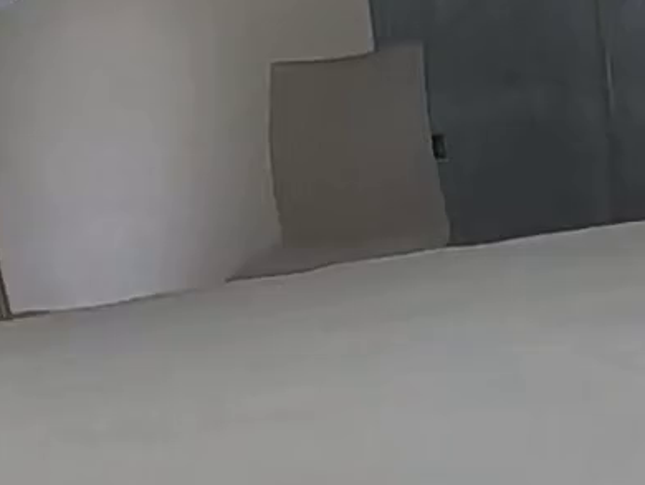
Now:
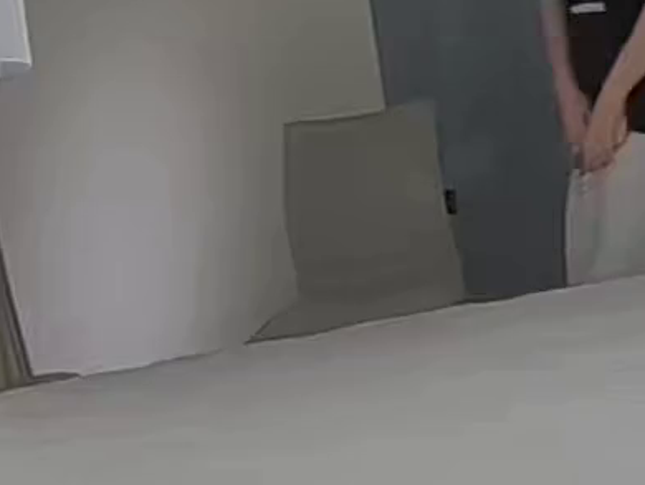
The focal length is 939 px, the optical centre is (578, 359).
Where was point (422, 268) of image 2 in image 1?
[408, 212]
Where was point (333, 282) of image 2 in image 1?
[317, 224]
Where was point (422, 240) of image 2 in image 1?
[408, 184]
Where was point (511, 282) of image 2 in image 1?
[498, 228]
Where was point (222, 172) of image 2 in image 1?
[208, 115]
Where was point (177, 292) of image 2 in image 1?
[160, 234]
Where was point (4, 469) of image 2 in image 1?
out of view
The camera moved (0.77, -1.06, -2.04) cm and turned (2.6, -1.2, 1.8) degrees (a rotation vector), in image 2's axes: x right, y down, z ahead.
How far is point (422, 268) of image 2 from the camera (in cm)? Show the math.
Same point in image 1: (408, 212)
Lens distortion: small
Without the rotation = (408, 212) rotated by (-2.6, 1.2, -1.8) degrees = (425, 261)
Parallax in y = 261 - 268 = -7 px, too small to triangulate
Estimated depth ≈ 209.1 cm
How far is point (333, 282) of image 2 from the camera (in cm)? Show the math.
Same point in image 1: (317, 224)
Lens distortion: too large to triangulate
Estimated depth ≈ 209.5 cm
